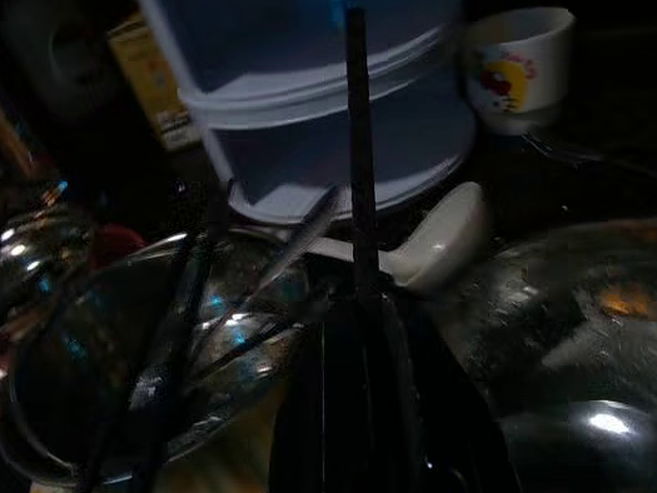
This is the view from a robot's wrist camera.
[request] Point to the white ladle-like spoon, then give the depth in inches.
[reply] (433, 243), 10.8 inches
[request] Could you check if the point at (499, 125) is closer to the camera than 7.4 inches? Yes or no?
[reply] no
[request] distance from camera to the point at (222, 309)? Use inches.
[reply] 10.1 inches
